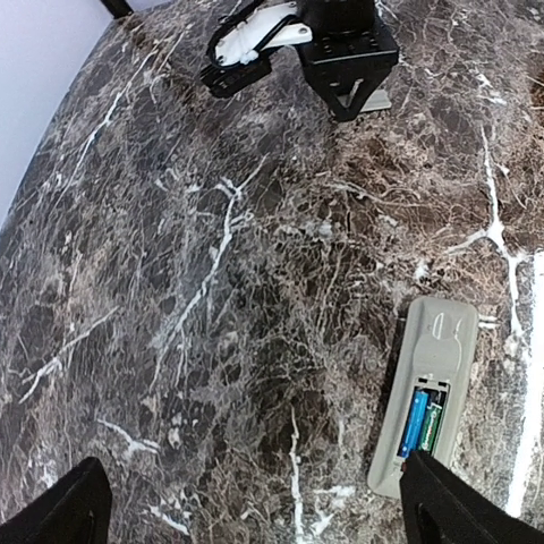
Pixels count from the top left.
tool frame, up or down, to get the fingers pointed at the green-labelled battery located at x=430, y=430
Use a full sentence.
In the gripper frame, the vertical direction toward the green-labelled battery located at x=430, y=430 is down.
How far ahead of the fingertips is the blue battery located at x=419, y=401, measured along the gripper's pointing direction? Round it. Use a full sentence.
The approach-axis offset between the TCP and the blue battery located at x=419, y=401 is 0.10 meters.
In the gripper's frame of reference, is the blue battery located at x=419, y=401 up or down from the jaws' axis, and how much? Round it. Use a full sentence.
For the arm to point straight at the blue battery located at x=419, y=401, its up/down shift in the gripper frame is 0.07 meters down.
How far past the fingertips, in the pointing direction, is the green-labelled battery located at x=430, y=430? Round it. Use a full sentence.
The approach depth from the fingertips to the green-labelled battery located at x=430, y=430 is about 0.09 meters.
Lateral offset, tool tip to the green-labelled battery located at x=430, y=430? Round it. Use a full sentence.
The off-center distance of the green-labelled battery located at x=430, y=430 from the gripper centerline is 0.11 meters to the right.
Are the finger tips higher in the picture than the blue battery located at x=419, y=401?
No.
